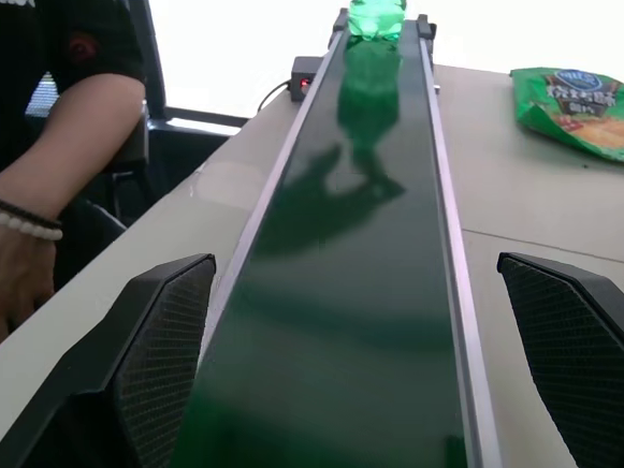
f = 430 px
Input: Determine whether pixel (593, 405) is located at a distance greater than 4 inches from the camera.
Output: no
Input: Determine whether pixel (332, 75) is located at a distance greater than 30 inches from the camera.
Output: no
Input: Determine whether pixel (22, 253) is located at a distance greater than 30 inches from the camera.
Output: no
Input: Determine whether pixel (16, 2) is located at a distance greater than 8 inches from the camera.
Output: yes
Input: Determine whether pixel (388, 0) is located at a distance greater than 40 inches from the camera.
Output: no
